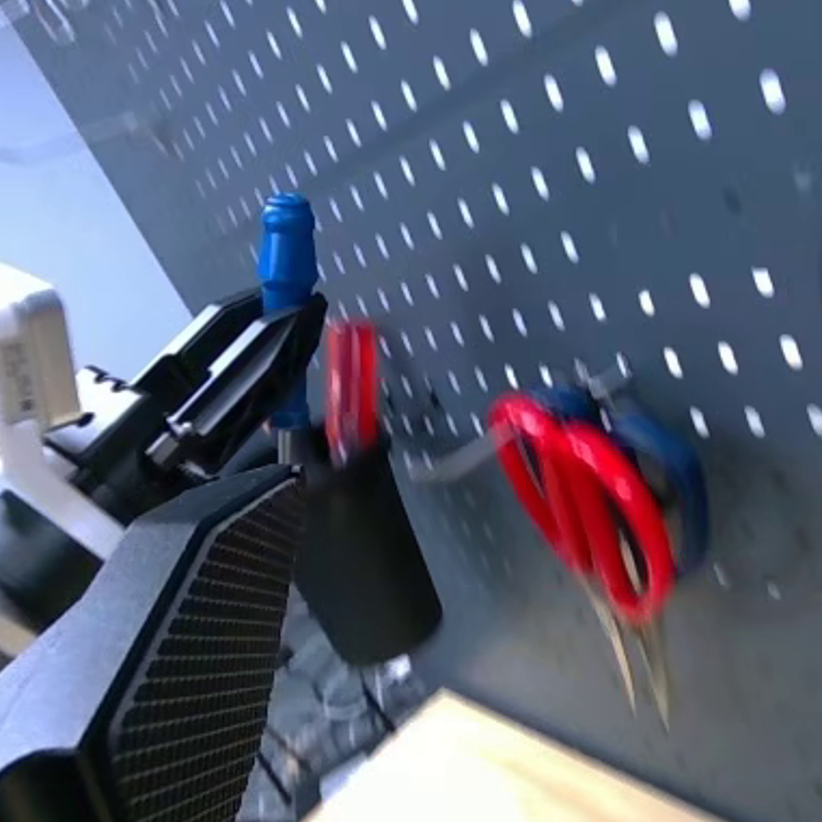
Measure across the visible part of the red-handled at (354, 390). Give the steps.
Physical size ≈ 2.5 cm
Endpoints: (326, 390), (380, 390)
Size in pixels = 380 − 326 = 54 px
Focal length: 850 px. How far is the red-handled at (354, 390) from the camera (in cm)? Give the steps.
Depth = focal length × physical size ÷ size in pixels = 850 × 2.5 ÷ 54 = 39.4 cm
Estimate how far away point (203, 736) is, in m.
0.073
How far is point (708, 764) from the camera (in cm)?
42.3
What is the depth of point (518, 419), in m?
0.289
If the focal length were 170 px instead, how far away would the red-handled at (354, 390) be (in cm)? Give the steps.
Depth = focal length × physical size ÷ size in pixels = 170 × 2.5 ÷ 54 = 7.9 cm
